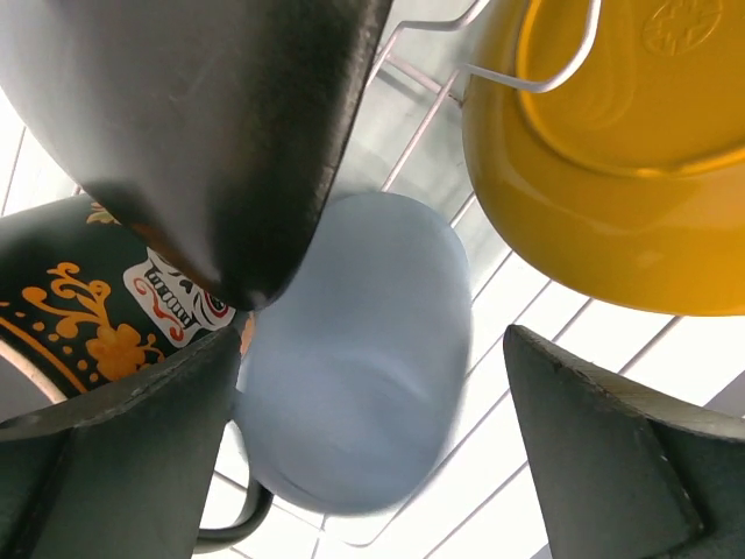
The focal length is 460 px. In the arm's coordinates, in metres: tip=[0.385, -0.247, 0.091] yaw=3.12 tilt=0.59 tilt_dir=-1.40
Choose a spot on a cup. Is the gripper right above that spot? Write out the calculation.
Cup: at (353, 369)
Spot straight below the gripper: (370, 337)
Offset right in the image ≈ 0.002 m
Offset up in the image ≈ 0.010 m, ignoring height (the point only appears below the landing spot because of the viewpoint)
Image right, in the arm's axes = (cos(yaw), sin(yaw)) = (cos(3.12), sin(3.12)) = (-1.000, 0.022)
Image up, in the arm's axes = (-sin(yaw), cos(yaw)) = (-0.022, -1.000)
Move = offset right * image right + offset up * image up = 0.002 * (-1.000, 0.022) + 0.010 * (-0.022, -1.000) = (-0.002, -0.010) m
Target = tip + move = (0.385, -0.247) + (-0.002, -0.010) = (0.383, -0.257) m
Distance to move = sqrt((-0.002)^2 + (-0.010)^2) = 0.010 m
Lined up (within 0.02 m)? 0.010 < 0.02, so yes
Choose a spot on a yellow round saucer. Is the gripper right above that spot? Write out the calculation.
Yellow round saucer: at (609, 175)
Spot straight below the gripper: (370, 337)
Offset right in the image ≈ 0.062 m
Offset up in the image ≈ 0.052 m
Image right, in the arm's axes = (cos(yaw), sin(yaw)) = (cos(3.12), sin(3.12)) = (-1.000, 0.022)
Image up, in the arm's axes = (-sin(yaw), cos(yaw)) = (-0.022, -1.000)
Move = offset right * image right + offset up * image up = 0.062 * (-1.000, 0.022) + 0.052 * (-0.022, -1.000) = (-0.063, -0.051) m
Target = tip + move = (0.385, -0.247) + (-0.063, -0.051) = (0.322, -0.298) m
Distance to move = sqrt((-0.063)^2 + (-0.051)^2) = 0.081 m
Lined up (within 0.02 m)? 0.081 >= 0.02, so no
